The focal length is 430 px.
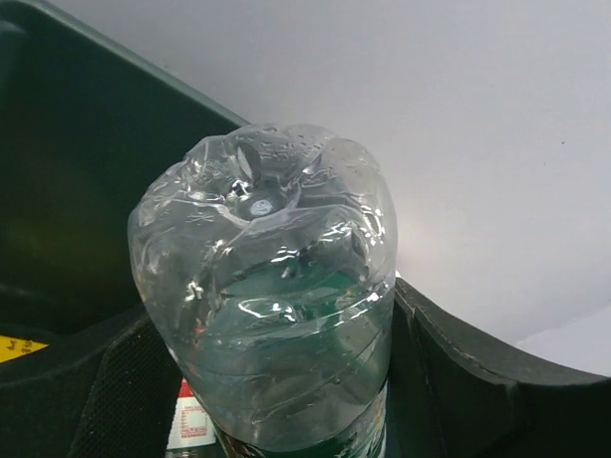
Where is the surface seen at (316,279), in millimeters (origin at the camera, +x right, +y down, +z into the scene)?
(2, 11, 96)

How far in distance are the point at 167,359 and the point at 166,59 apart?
273 mm

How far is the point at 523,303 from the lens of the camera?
2.652 ft

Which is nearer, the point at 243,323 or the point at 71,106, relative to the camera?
the point at 243,323

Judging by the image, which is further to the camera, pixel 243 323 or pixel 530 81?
pixel 530 81

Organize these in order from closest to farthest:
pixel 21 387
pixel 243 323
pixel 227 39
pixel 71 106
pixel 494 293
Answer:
pixel 21 387 < pixel 243 323 < pixel 71 106 < pixel 227 39 < pixel 494 293

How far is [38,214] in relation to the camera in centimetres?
32.3

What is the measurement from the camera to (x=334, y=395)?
108mm

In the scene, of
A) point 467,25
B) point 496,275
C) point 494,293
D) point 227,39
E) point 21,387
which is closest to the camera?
point 21,387

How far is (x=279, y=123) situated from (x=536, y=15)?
226 millimetres

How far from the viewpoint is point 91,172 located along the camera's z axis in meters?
0.30

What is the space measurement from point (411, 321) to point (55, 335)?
0.40 m

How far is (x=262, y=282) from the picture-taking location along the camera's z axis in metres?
0.10

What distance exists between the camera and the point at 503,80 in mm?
386

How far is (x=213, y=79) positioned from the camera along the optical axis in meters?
0.34

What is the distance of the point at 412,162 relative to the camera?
0.45m

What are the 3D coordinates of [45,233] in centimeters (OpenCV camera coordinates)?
(-20.6, 0.4, 34.0)

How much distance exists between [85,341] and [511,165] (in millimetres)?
491

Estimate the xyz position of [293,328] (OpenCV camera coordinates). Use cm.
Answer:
(-0.3, 2.2, 9.4)

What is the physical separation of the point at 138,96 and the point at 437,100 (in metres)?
0.26

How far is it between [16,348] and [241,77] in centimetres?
27.3

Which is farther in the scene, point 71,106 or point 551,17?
point 551,17

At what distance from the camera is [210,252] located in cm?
9.9
